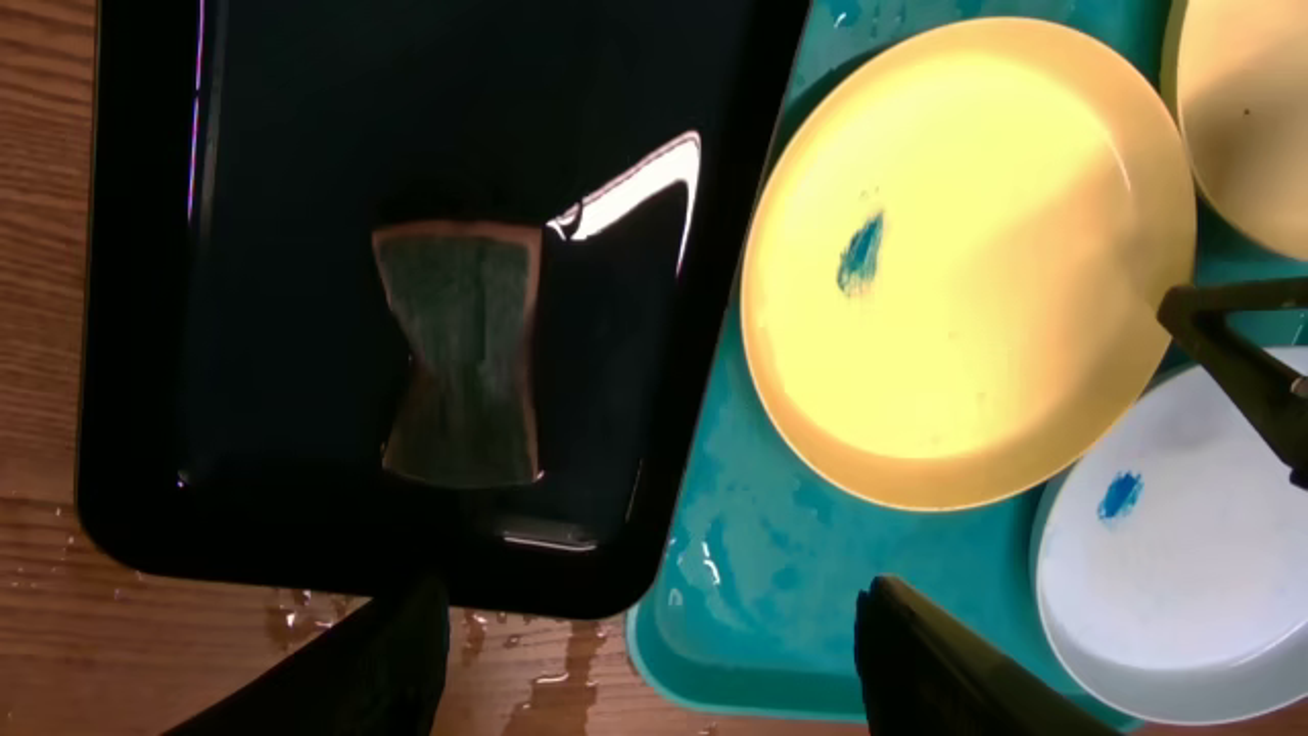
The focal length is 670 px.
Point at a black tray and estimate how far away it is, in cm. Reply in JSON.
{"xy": [393, 111], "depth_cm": 22.2}
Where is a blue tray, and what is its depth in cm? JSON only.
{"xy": [742, 620], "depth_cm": 30.2}
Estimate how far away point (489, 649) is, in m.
0.288
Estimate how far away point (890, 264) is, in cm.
26.2
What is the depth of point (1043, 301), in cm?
27.5
